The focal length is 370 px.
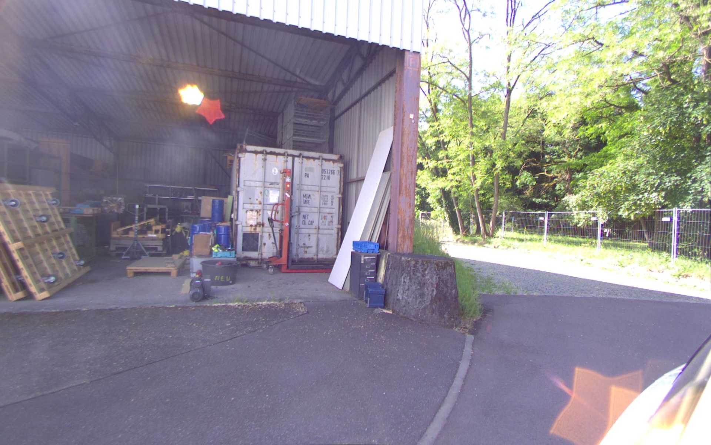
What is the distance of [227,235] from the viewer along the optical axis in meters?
8.41

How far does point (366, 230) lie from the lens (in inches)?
248

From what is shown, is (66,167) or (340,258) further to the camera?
(66,167)

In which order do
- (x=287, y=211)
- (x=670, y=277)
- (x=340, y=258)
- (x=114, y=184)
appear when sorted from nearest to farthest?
(x=340, y=258) < (x=287, y=211) < (x=670, y=277) < (x=114, y=184)

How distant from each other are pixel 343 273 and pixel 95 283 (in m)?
3.96

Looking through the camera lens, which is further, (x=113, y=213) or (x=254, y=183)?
(x=113, y=213)

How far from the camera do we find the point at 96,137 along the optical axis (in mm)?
14031

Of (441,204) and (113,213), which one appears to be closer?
(113,213)

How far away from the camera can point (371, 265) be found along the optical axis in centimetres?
571

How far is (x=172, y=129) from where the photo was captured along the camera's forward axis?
15860mm

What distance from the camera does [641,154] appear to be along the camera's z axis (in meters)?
13.9

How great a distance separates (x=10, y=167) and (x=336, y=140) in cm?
868

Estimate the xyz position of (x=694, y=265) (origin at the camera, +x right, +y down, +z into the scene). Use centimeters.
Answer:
(1015, 135, 1085)

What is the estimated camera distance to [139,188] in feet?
57.1

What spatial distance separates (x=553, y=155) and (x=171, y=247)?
44.8 metres

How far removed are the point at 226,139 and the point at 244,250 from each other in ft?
36.2

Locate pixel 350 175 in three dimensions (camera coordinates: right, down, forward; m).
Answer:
(0.00, -1.01, 9.03)

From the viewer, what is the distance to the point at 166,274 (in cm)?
672

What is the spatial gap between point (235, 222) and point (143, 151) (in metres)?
12.4

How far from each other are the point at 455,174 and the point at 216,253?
19.7 metres

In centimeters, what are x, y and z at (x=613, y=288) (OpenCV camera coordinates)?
(591, 152, 829)

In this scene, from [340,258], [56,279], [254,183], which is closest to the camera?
[56,279]

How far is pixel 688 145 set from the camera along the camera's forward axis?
1251 cm
